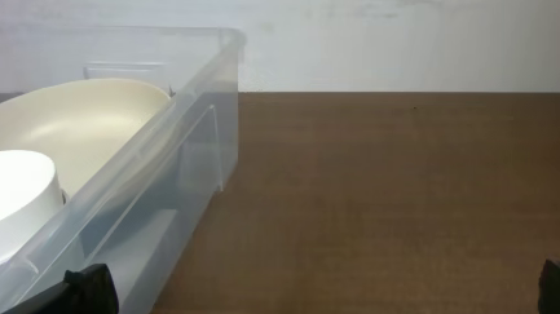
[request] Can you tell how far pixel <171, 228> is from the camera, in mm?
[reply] Depth: 318 mm.
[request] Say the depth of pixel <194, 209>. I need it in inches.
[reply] Looks like 14.4 in.
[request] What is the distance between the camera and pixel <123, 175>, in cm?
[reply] The camera is 22.2 cm from pixel <123, 175>.
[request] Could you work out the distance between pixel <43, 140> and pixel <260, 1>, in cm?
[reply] The distance is about 31.1 cm.
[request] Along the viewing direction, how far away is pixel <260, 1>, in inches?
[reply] Around 22.1 in.
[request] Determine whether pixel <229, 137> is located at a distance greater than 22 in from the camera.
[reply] No
